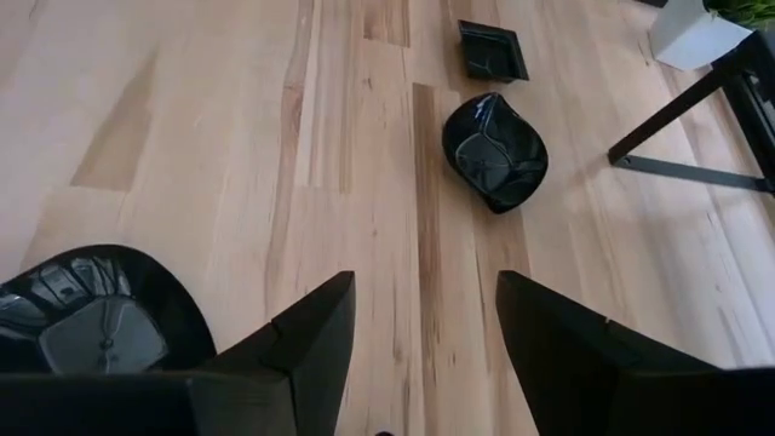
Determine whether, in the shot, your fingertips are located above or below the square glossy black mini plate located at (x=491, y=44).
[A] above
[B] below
B
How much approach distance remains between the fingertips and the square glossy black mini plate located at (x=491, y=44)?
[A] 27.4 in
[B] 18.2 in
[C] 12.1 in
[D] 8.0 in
C
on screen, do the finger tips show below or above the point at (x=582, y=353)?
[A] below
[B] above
B
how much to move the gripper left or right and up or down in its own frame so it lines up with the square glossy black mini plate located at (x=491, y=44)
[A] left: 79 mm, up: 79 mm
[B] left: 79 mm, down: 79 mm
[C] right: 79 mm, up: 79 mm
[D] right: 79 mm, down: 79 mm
C
